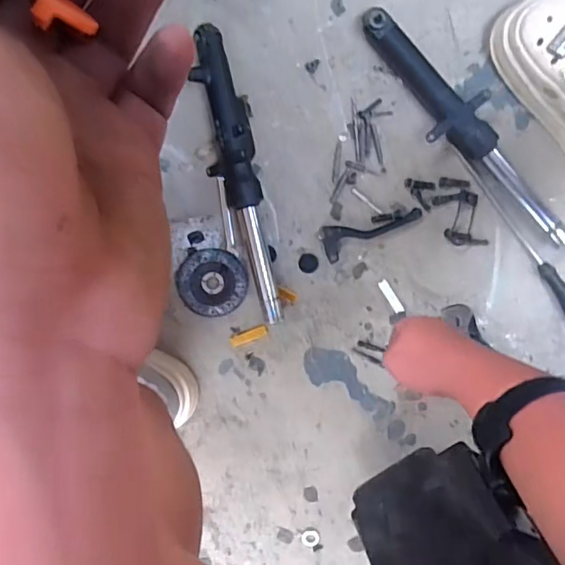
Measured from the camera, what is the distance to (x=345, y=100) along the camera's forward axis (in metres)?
0.668

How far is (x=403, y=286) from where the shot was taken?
68.6 cm

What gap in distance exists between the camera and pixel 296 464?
0.710 meters

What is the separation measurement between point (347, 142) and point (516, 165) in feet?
0.699

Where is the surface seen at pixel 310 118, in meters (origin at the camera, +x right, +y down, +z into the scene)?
(0.035, -0.206, 0.672)

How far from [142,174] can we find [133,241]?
0.034 m

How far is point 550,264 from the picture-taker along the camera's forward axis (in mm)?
661

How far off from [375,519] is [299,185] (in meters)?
0.405

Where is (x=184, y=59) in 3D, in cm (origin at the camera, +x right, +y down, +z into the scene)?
(-3.0, -6.9, 16.5)

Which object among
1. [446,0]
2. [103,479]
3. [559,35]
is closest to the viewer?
[103,479]

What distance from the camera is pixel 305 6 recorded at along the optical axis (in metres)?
0.662

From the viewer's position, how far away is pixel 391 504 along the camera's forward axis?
607 millimetres

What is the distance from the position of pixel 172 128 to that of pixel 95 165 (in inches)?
21.93

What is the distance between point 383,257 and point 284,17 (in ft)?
1.059

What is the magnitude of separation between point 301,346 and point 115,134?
554 mm

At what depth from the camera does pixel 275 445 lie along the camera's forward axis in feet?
2.321

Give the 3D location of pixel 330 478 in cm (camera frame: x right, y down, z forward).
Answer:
(6.4, 26.0, 71.0)

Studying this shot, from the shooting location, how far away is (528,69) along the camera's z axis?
0.615 metres

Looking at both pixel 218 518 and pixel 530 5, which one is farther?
pixel 218 518

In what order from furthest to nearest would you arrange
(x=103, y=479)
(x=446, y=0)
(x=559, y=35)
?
(x=446, y=0), (x=559, y=35), (x=103, y=479)

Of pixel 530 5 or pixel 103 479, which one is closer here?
pixel 103 479

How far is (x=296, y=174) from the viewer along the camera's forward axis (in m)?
0.678
